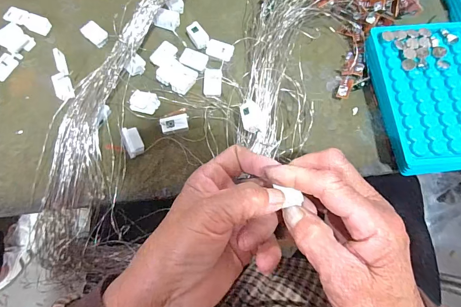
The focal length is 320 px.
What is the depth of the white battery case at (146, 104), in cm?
31.8
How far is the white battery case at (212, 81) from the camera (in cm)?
32.2
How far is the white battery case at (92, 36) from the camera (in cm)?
34.9
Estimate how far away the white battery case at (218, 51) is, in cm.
33.5
